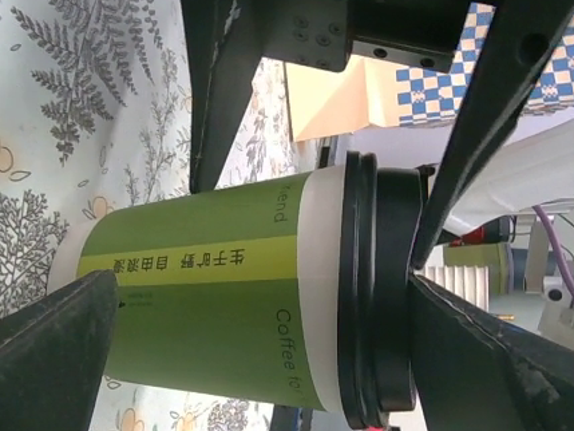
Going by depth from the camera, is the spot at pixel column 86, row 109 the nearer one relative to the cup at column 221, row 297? no
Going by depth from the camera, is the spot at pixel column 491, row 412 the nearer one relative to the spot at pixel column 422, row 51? yes
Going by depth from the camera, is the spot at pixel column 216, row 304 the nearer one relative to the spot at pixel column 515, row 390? no
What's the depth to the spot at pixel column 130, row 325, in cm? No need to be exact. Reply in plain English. It's about 16cm away.
